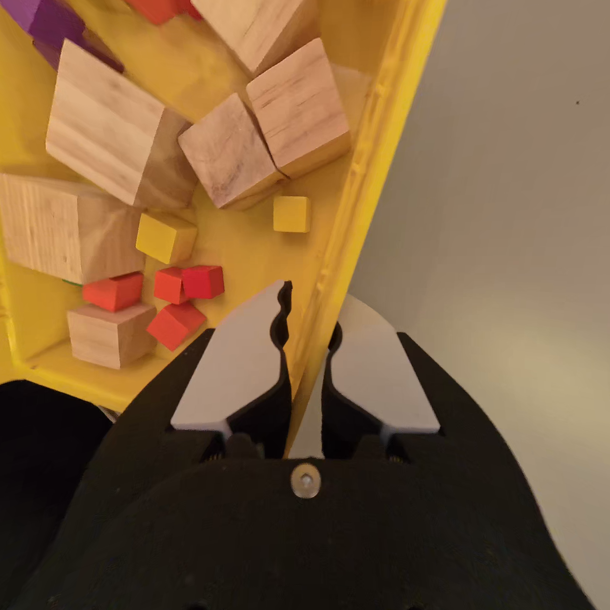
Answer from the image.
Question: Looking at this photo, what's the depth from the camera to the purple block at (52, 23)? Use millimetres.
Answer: Approximately 113 mm.

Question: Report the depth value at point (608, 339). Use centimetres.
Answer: Approximately 16.6 cm.

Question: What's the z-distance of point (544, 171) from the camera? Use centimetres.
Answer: That's 14.4 cm.

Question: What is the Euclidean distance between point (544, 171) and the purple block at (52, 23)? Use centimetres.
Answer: Just about 25.2 cm.

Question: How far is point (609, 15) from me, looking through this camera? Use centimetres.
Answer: That's 12.1 cm.

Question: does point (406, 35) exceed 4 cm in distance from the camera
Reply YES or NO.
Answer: YES.

